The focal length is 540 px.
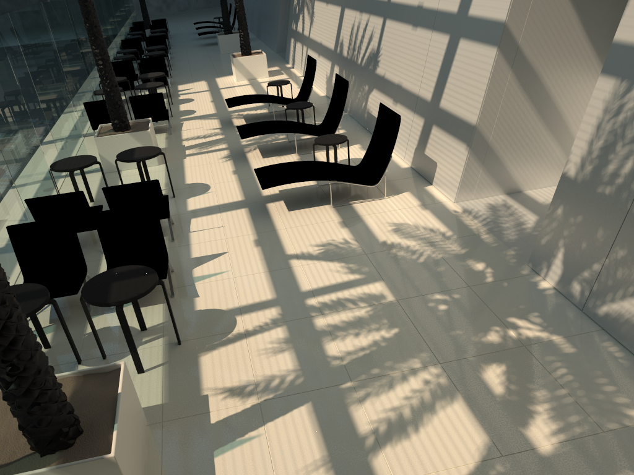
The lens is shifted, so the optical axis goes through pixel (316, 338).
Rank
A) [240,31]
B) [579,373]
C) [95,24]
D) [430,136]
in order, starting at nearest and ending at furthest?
1. [579,373]
2. [430,136]
3. [95,24]
4. [240,31]

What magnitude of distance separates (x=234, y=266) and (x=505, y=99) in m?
4.14

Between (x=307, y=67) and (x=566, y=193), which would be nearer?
(x=566, y=193)

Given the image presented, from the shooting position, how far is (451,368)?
15.7 ft

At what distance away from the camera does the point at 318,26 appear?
14551 millimetres

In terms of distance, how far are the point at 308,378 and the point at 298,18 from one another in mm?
15750

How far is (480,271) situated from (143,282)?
3.63 meters

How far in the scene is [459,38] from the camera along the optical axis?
7.50m

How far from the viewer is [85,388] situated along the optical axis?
398cm

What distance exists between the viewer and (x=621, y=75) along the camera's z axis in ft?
15.8

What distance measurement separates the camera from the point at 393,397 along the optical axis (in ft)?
14.8

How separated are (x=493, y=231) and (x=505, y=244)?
38cm

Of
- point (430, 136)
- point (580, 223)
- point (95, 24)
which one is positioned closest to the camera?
point (580, 223)

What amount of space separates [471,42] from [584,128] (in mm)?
2770

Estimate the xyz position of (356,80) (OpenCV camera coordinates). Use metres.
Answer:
(0.86, -5.54, 11.62)

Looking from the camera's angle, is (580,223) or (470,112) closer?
(580,223)

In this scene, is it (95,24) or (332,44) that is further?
(332,44)

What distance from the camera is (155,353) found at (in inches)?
209

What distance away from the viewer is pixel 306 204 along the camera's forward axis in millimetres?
8098

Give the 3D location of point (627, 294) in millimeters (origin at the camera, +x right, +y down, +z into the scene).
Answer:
(2749, -382, 4779)

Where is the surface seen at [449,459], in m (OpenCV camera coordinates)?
(0.97, 0.89, 3.94)

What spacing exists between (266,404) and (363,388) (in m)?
0.84

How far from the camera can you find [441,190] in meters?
8.05
